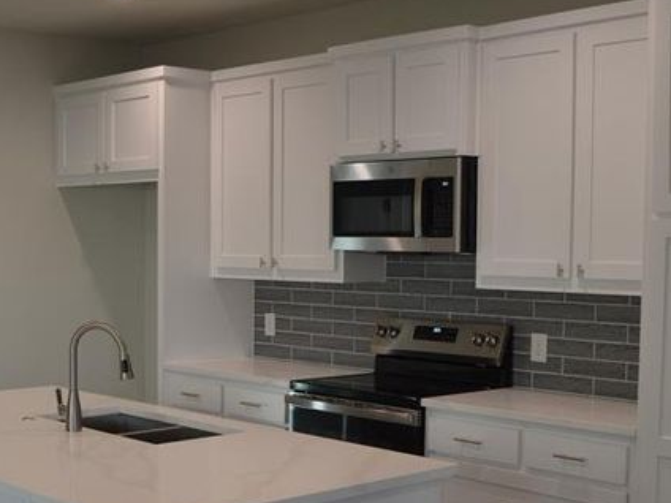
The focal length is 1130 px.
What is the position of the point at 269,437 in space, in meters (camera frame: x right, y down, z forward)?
(-0.20, 0.57, 3.45)

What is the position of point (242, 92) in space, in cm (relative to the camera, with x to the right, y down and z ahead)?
(-45, -76, 548)

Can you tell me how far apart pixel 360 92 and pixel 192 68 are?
1.60m

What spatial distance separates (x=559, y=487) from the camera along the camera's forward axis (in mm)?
3995

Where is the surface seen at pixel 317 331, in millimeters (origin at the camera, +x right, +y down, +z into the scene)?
(-92, 398, 5647)

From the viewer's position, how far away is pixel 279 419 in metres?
4.95

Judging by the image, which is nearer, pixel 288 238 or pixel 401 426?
pixel 401 426

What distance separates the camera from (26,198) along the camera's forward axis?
19.9 feet

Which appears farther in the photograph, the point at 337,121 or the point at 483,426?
the point at 337,121

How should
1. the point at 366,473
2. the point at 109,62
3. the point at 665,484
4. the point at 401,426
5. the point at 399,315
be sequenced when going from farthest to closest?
the point at 109,62 → the point at 399,315 → the point at 401,426 → the point at 665,484 → the point at 366,473

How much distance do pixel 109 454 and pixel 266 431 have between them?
622mm

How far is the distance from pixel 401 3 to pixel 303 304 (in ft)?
4.99

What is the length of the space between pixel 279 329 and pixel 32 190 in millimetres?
1567

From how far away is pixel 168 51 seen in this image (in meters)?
6.47

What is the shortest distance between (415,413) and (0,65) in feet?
10.0

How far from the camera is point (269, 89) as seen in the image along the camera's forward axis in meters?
5.36

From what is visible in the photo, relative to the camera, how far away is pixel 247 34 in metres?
5.97

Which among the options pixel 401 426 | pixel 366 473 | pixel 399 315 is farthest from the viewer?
pixel 399 315

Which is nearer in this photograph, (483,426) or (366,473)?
(366,473)

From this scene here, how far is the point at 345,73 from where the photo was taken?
495cm

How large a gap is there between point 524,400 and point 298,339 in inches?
65.7

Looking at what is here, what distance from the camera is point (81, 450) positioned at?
3.19 meters

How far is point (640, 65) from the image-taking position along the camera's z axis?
4.04 m
